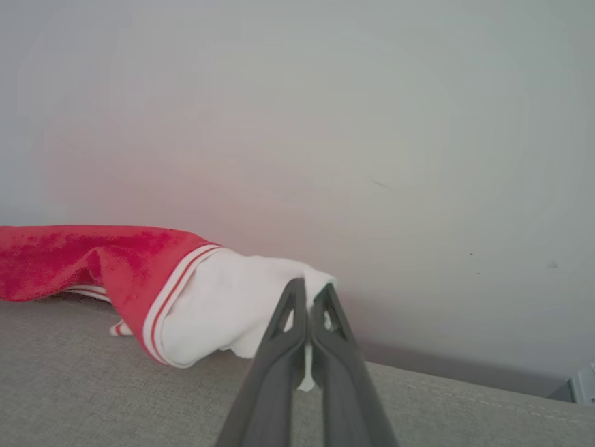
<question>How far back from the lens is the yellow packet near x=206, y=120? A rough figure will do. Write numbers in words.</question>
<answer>not found</answer>
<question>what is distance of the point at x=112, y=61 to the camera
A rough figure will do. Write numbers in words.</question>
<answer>twenty-three centimetres</answer>
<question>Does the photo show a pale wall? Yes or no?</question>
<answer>yes</answer>
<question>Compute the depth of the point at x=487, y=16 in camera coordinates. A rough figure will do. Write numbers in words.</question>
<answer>seventeen centimetres</answer>
